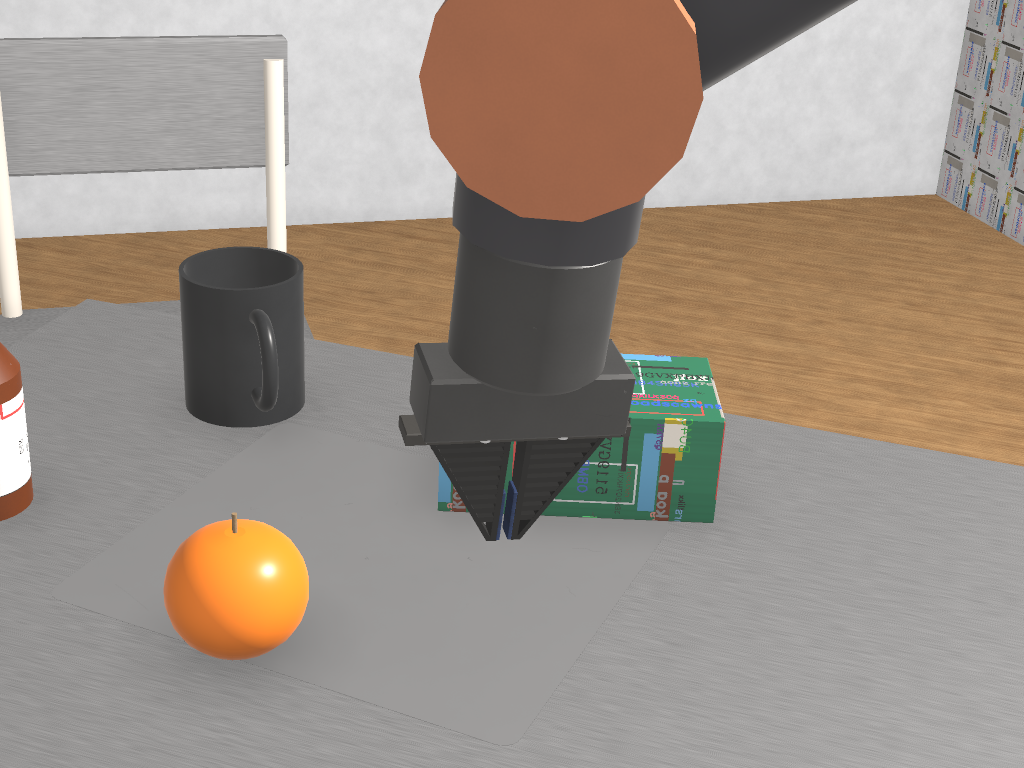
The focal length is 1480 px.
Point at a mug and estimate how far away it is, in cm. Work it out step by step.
Position in the image: (243, 335)
Endpoints: (241, 246), (243, 427)
Size in pixels = sqrt((243 - 241)^2 + (427 - 246)^2) = 181 px
Actual size: about 12.2 cm
Depth = focal length * actual size / size in pixels = 1480 * 12.2 / 181 = 99.8 cm
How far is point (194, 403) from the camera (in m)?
0.954
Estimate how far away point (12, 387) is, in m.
0.812
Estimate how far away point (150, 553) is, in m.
0.808
